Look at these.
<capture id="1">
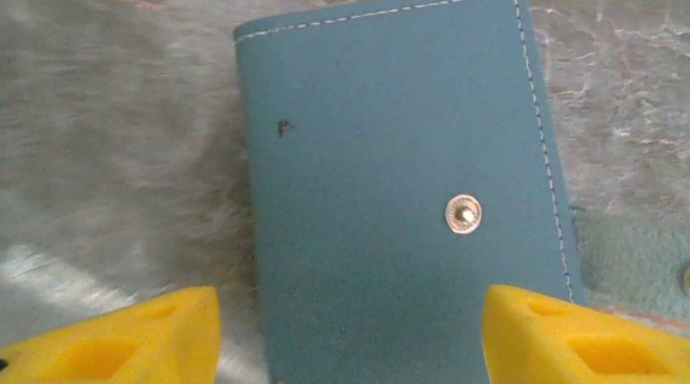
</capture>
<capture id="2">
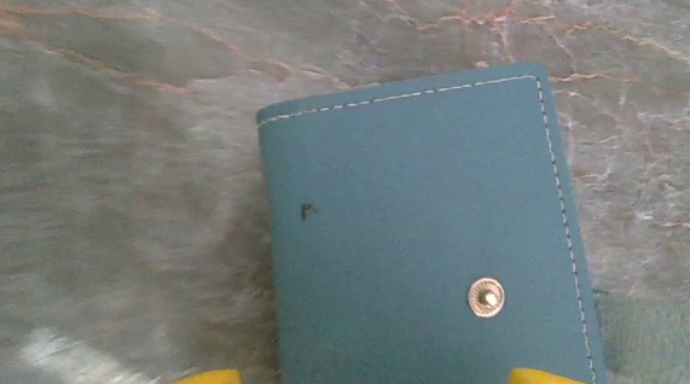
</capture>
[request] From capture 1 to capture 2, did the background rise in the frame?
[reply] no
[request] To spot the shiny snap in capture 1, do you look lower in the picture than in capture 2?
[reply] no
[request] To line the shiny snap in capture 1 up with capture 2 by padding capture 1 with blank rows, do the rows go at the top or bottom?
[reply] top
